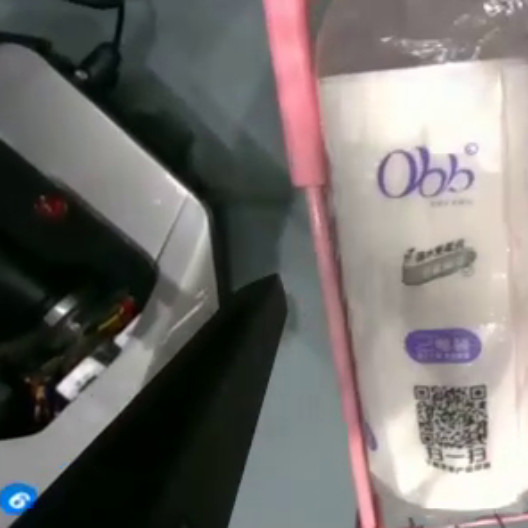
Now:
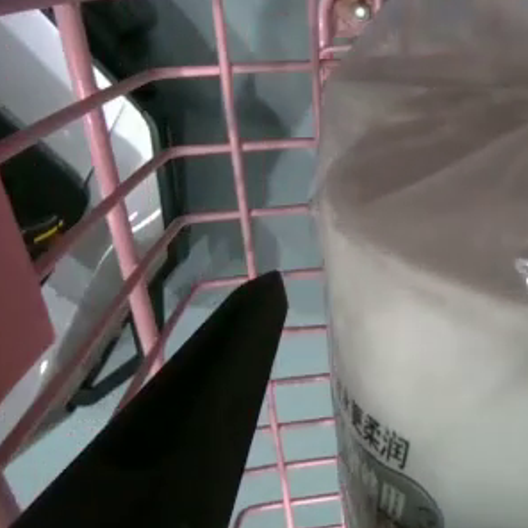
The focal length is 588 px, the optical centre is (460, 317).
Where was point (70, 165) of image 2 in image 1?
[140, 243]
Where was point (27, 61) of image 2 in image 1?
[111, 167]
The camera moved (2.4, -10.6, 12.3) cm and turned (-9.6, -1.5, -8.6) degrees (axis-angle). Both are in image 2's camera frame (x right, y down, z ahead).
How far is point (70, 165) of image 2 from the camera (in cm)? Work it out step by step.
In image 1: (140, 243)
Lens distortion: small
Corrected for the turn = (140, 243) rotated by (9.6, 1.5, 8.6) degrees = (169, 94)
Parallax in x = 169 − 70 = 99 px
Pixels from centre = 169 − 460 = -291 px
Depth = (focal length × move right − pixels from centre × move ahead) / parallax = (588 × 2.4 − (-291) × 12.3) / 99 = (1411.2 − (-3579.3)) / 99 = 4990.5 / 99 = 50.4 cm
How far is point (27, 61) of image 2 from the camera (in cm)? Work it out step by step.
In image 1: (111, 167)
Lens distortion: small
Corrected for the turn = (111, 167) rotated by (9.6, 1.5, 8.6) degrees = (144, 6)
Parallax in x = 144 − 27 = 117 px
Pixels from centre = 144 − 460 = -316 px
Depth = (focal length × move right − pixels from centre × move ahead) / parallax = (588 × 2.4 − (-316) × 12.3) / 117 = (1411.2 − (-3886.8)) / 117 = 5298 / 117 = 45.3 cm
